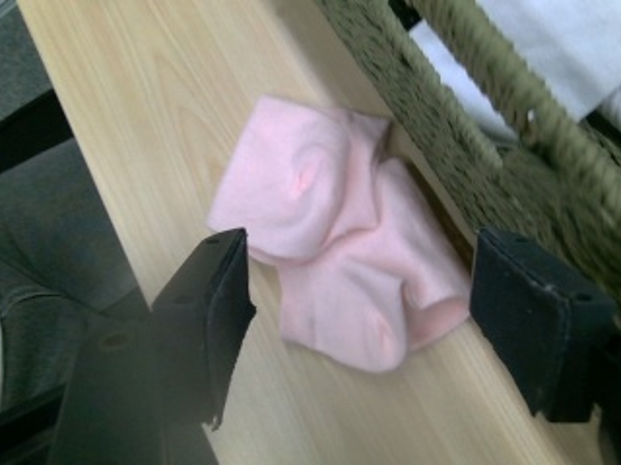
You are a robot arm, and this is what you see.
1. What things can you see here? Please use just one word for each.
Fabric, basket, table, gripper
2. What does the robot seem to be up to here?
Picking up pink fabric
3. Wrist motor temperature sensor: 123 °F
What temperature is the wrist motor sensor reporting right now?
The wrist motor sensor reads 123 °F.
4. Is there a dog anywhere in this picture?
No, there is no dog in view.
5. Does the spot at pixel x=350, y=86 appear closer to the camera than the green woven basket at x=544, y=154 in this picture? Yes or no?
no
6. I'd like to know which is nearer the camera: the spot at pixel x=177, y=51 or the spot at pixel x=377, y=378.
That would be the spot at pixel x=377, y=378.
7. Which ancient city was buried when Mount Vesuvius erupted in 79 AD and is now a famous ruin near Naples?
Pompeii
8. how far the spot at pixel x=202, y=154 from the green woven basket at x=544, y=154
Answer in inches.
My estimate is 7.5 inches.
